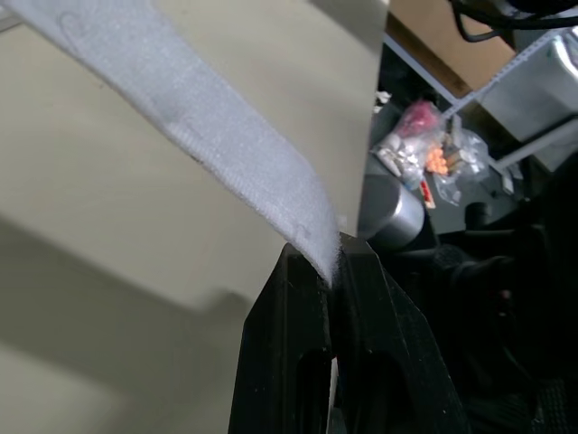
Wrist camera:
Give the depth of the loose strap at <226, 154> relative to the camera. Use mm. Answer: The camera is 65 millimetres from the loose strap at <226, 154>.
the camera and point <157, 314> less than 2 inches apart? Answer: No
